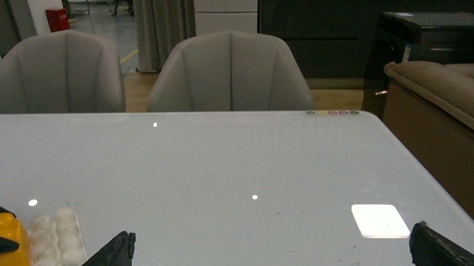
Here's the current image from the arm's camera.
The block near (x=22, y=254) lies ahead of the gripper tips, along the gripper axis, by 20.7 cm.
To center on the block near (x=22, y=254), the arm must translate left.
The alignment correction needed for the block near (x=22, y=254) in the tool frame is 25.5 cm to the left and 22.4 cm down.
